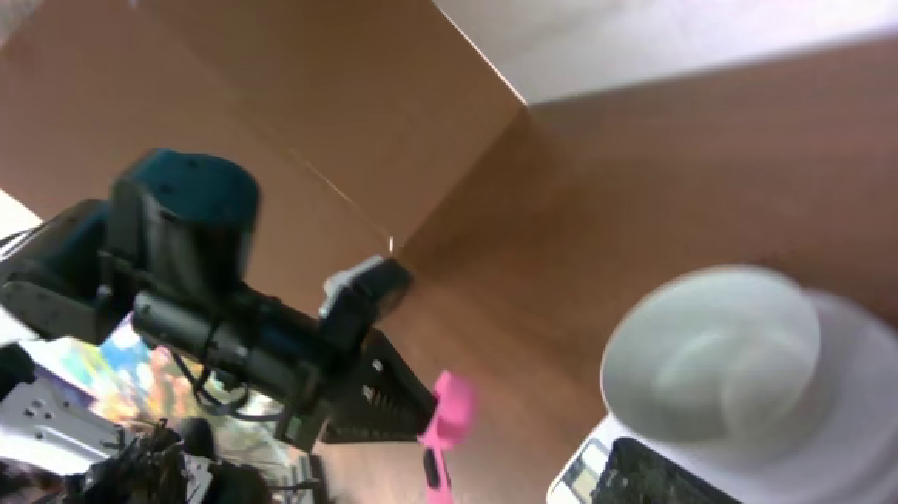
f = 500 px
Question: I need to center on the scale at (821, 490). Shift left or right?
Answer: Right

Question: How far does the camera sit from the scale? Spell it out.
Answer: Twenty-four centimetres

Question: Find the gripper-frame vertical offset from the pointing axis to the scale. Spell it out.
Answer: Down twelve centimetres

